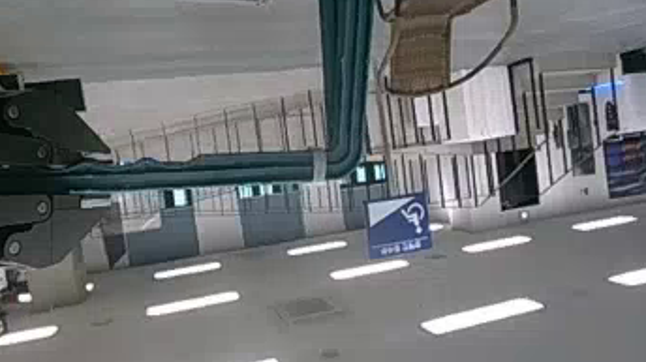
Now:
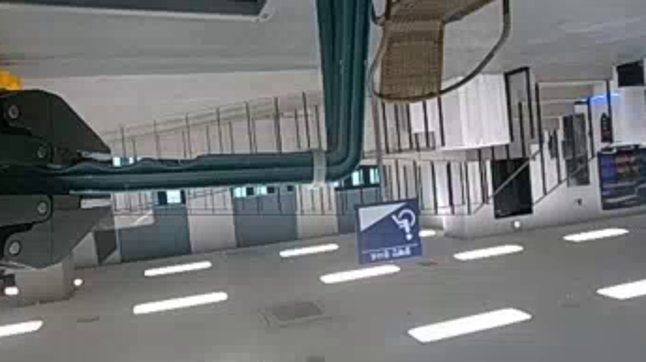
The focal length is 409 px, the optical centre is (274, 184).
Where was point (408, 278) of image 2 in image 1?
[418, 272]
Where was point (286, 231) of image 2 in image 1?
[294, 230]
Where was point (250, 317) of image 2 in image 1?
[263, 316]
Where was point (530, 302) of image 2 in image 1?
[542, 292]
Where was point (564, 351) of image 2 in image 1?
[578, 338]
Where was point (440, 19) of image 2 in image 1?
[447, 13]
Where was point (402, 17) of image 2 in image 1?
[411, 13]
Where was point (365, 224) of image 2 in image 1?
[374, 219]
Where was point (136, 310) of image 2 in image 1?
[149, 312]
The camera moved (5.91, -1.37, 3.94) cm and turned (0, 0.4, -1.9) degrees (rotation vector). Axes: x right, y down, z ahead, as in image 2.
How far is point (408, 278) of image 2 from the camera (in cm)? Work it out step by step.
Match in image 1: (418, 272)
Lens distortion: small
Without the rotation = (418, 272) rotated by (0, -0.4, 1.9) degrees = (412, 276)
Shift in x = 412 - 408 = 4 px, too small to triangulate
Depth by eye: about 538.3 cm
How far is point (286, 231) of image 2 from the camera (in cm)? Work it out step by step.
Match in image 1: (294, 230)
Lens distortion: small
Without the rotation = (294, 230) rotated by (0, -0.4, 1.9) degrees = (290, 231)
Shift in x = 290 - 286 = 4 px, too small to triangulate
Depth by eye: about 857.2 cm
